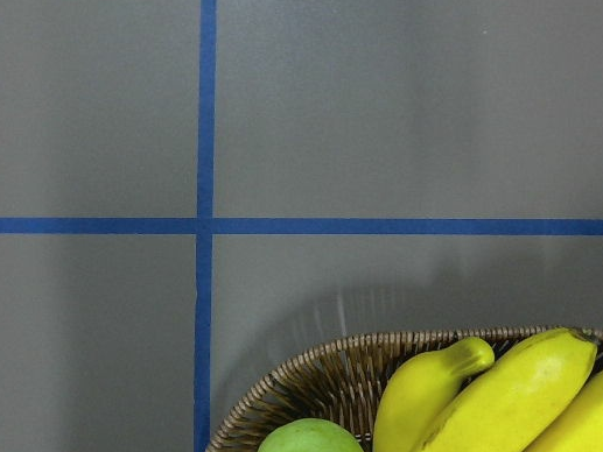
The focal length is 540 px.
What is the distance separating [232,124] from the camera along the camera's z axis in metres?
0.340

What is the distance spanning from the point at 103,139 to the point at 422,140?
0.202 meters

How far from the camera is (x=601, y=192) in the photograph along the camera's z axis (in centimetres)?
34.0

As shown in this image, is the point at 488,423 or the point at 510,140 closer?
the point at 488,423

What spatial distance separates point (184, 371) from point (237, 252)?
82mm

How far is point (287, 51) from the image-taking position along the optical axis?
0.341 m

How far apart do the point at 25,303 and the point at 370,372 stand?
0.719 ft

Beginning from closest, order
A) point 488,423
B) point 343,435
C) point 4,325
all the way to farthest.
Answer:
1. point 488,423
2. point 343,435
3. point 4,325

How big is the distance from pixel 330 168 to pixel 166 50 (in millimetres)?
128

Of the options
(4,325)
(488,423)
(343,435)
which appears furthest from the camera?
(4,325)

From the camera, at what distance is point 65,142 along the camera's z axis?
13.38 inches

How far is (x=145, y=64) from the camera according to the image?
34.1cm

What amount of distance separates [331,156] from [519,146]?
11.9cm

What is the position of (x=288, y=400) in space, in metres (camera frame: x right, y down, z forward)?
(-0.007, 0.102, 0.313)

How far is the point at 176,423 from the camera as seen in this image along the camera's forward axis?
1.108ft

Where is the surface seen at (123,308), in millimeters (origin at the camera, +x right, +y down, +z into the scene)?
(-112, 52, 339)

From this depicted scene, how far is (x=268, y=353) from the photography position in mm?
338

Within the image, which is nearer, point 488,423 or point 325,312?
point 488,423

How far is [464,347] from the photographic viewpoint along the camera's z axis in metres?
0.269

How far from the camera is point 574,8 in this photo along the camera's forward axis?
342 millimetres

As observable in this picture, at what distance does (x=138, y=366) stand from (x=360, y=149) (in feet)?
0.642

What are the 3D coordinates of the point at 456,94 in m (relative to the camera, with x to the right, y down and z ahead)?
(0.098, -0.083, 0.341)

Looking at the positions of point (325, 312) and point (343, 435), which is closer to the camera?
point (343, 435)
